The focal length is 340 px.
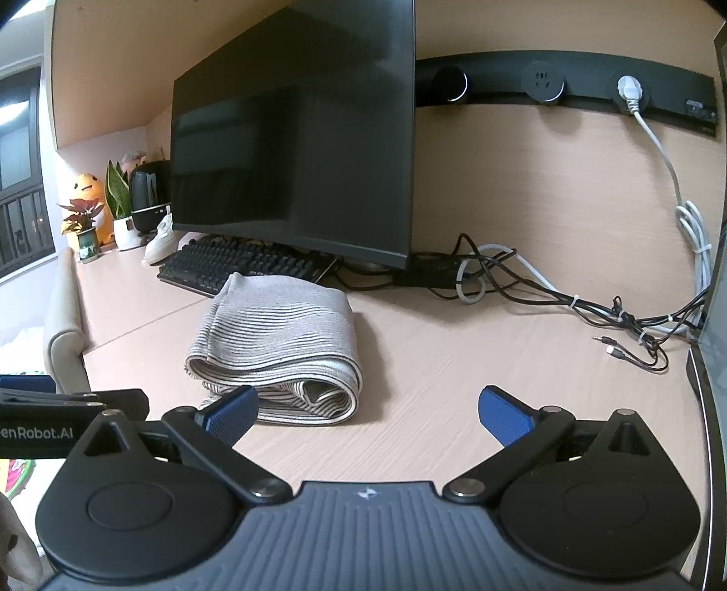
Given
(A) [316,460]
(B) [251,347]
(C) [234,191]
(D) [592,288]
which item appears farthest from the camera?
(C) [234,191]

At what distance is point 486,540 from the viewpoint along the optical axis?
4.2cm

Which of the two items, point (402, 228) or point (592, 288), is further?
point (592, 288)

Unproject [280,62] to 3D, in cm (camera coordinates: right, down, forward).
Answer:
(-13.4, -37.1, 39.9)

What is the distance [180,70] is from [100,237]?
0.819 meters

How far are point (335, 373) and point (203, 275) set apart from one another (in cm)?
42.4

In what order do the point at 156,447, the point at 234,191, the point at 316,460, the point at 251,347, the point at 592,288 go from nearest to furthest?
the point at 156,447 < the point at 316,460 < the point at 251,347 < the point at 592,288 < the point at 234,191

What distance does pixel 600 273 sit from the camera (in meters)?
0.402

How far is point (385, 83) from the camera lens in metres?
0.314

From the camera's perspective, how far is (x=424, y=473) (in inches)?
9.09

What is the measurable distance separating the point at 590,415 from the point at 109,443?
34.6 cm

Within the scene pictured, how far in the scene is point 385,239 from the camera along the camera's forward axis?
379mm

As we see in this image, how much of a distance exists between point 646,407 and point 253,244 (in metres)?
0.649

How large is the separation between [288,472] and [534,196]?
0.466 meters

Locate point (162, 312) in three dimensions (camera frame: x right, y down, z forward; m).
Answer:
(-0.356, 0.007, 0.507)

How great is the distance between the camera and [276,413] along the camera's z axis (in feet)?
0.930

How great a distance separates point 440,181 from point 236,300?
1.243ft

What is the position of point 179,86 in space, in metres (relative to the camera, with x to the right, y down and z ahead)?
(-0.477, -0.558, 0.613)

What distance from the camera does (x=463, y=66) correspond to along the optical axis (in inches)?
15.57

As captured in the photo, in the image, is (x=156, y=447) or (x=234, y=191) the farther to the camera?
(x=234, y=191)

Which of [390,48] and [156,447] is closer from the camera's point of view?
[156,447]

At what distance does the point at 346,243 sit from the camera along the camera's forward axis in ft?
1.381

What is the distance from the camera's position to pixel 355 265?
0.594 m
